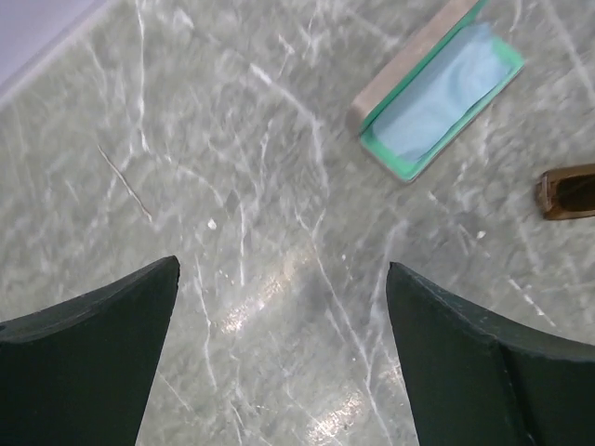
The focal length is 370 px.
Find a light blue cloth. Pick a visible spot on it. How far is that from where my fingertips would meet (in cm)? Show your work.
Where the fingertips would meet: pixel (281, 268), depth ≈ 14.9 cm
Light blue cloth: pixel (466, 70), depth ≈ 34.2 cm
Ahead = object depth − fingertip depth = 34.2 − 14.9 = 19.3 cm
Right of the fingertips ≈ 16.7 cm
Down from the fingertips ≈ -16.5 cm
Distance = √(ahead² + right² + down²) = √(19.3² + 16.7² + (-16.5)²) = 30.4 cm
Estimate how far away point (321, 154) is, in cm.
36.1
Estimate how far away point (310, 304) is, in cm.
34.8
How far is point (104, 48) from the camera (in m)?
0.404
